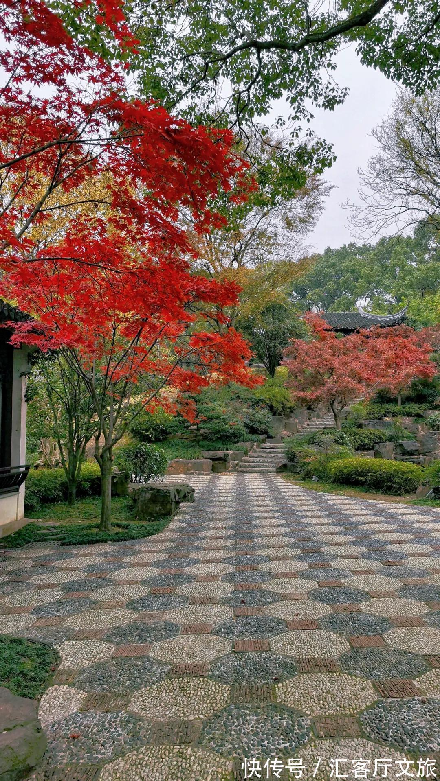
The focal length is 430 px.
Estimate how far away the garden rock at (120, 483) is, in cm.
676.2
